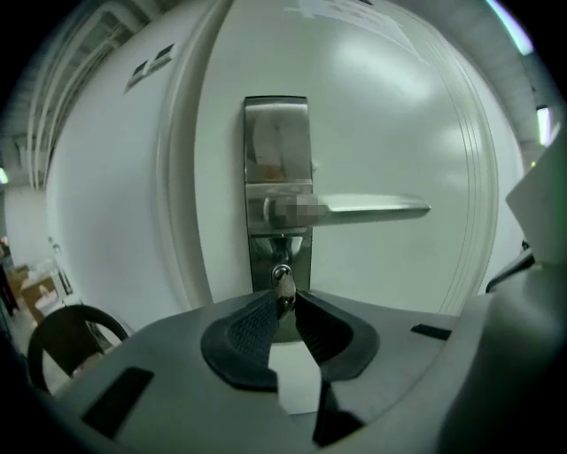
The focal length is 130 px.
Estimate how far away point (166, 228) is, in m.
0.195
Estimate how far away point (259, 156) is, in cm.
11.8
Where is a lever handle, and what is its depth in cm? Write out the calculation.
Pixel: (302, 210)
Opposite edges: (345, 194), (347, 223)
Apparent span = sqrt((347 - 345)^2 + (223 - 194)^2) = 29 px
Physical span: about 1.7 cm
Distance from the camera = focal length * physical span / apparent span = 130 * 1.7 / 29 = 7.6 cm
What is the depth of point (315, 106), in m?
0.121
